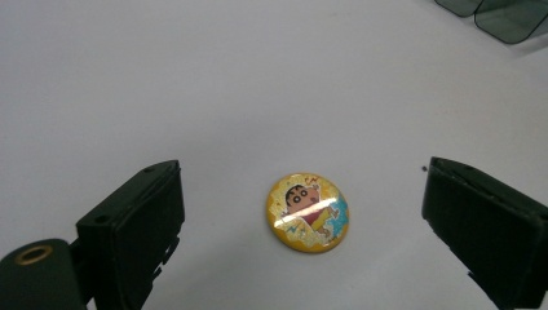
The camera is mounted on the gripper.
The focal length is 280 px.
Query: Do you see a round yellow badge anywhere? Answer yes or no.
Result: yes
